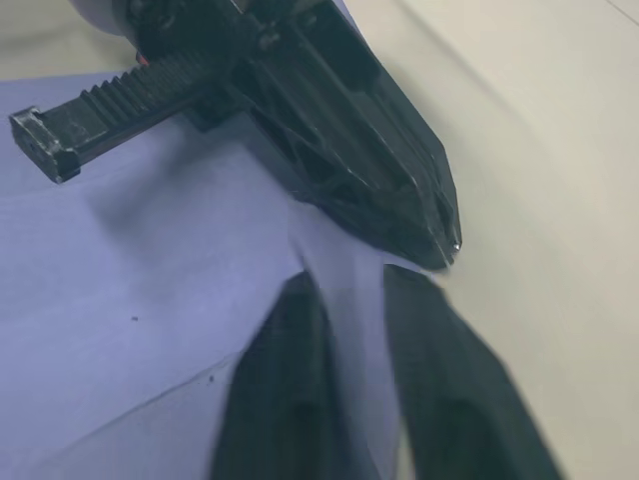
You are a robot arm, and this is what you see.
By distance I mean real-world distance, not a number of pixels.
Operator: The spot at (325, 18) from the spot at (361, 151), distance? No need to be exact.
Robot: As the crow flies, the spot at (325, 18) to the spot at (361, 151) is 3 centimeters.
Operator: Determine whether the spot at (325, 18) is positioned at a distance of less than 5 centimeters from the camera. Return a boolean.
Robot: False
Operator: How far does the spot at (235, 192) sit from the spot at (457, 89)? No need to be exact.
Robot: The direct distance between the spot at (457, 89) and the spot at (235, 192) works out to 10 centimeters.
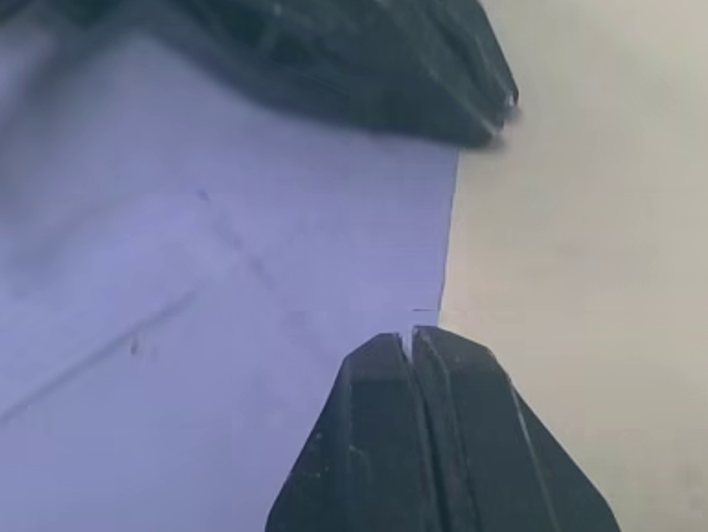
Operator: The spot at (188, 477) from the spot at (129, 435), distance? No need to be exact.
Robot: As the crow flies, the spot at (188, 477) to the spot at (129, 435) is 1 centimeter.
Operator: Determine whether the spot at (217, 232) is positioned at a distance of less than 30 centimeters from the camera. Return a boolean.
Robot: True
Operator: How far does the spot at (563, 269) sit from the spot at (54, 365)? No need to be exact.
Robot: The direct distance between the spot at (54, 365) and the spot at (563, 269) works out to 8 centimeters.
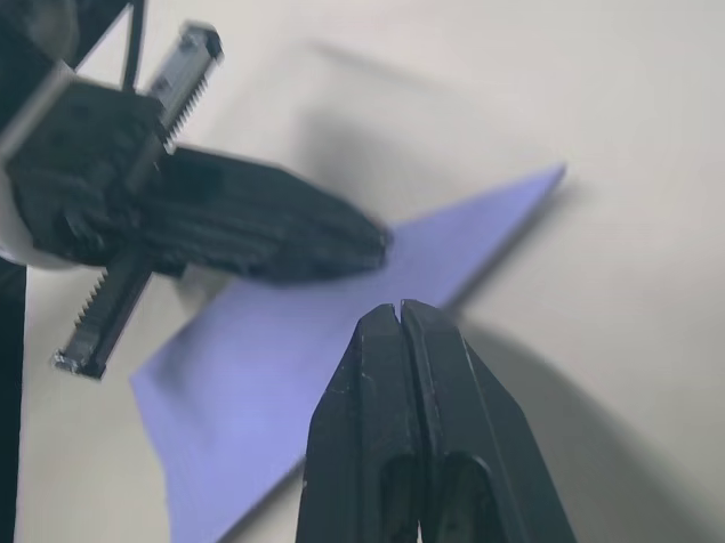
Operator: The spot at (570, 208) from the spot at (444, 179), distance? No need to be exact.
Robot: As the crow flies, the spot at (570, 208) to the spot at (444, 179) is 4 centimeters.
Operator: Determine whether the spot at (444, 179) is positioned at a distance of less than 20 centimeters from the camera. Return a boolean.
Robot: True
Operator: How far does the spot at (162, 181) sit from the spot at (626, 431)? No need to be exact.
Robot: The direct distance between the spot at (626, 431) and the spot at (162, 181) works out to 13 centimeters.
